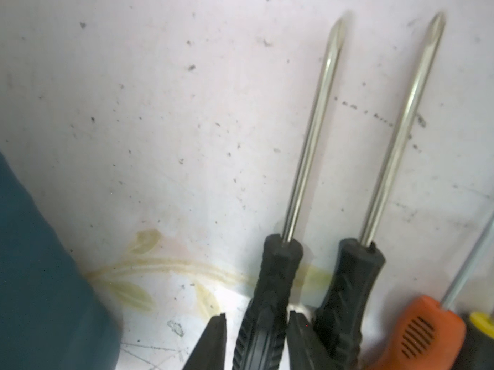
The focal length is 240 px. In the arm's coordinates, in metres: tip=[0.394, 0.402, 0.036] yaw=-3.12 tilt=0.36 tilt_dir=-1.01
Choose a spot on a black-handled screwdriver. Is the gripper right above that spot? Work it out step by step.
Black-handled screwdriver: at (276, 264)
Spot straight below the gripper: (256, 328)
Gap right in the picture ≈ 0.008 m
Gap up in the picture ≈ 0.025 m
Picture right, in the arm's axes = (cos(yaw), sin(yaw)) = (cos(-3.12), sin(-3.12)) = (-1.000, -0.022)
Picture up, in the arm's axes = (-sin(yaw), cos(yaw)) = (0.022, -1.000)
Move = gap right · picture right + gap up · picture up = 0.008 · (-1.000, -0.022) + 0.025 · (0.022, -1.000) = (-0.007, -0.025) m
Goal = tip + move = (0.394, 0.402) + (-0.007, -0.025) = (0.387, 0.377) m
Distance to move = √((-0.007)² + (-0.025)²) = 0.026 m
Lined up (within 0.02 m)? 0.026 ≥ 0.02, so no
